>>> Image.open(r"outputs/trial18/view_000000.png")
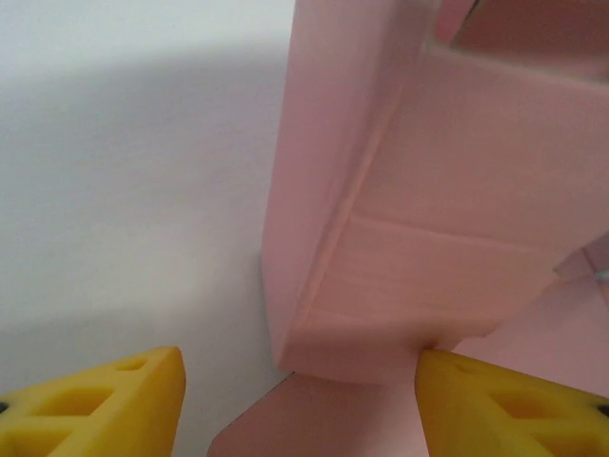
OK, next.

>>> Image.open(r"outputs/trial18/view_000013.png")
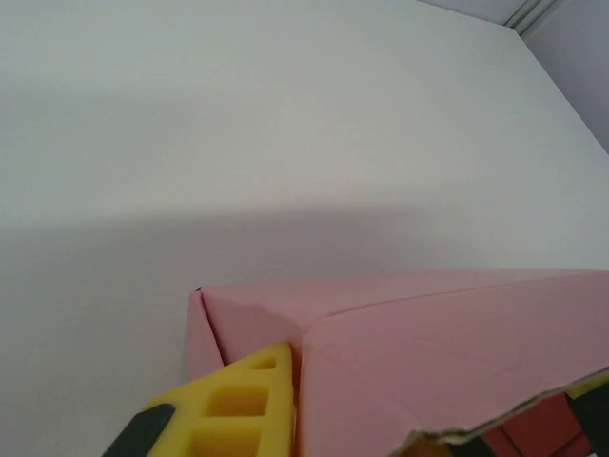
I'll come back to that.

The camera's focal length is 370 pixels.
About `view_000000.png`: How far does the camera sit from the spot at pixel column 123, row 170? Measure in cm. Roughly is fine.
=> ~13 cm.
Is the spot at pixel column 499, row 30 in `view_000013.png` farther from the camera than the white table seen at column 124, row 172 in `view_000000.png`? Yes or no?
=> Yes.
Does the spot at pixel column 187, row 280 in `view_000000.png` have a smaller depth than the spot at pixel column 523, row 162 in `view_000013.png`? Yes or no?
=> Yes.
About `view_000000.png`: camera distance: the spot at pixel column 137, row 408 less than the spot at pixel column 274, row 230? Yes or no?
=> Yes.
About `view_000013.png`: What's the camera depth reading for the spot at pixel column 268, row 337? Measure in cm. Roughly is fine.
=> ~10 cm.
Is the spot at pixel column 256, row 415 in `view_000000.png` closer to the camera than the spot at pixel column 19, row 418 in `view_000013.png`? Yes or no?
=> Yes.
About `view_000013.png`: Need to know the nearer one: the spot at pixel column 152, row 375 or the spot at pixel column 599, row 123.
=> The spot at pixel column 152, row 375.
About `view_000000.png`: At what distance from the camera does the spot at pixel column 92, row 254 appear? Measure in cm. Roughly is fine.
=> ~12 cm.
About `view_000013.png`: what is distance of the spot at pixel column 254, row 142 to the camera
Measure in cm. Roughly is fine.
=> ~27 cm.
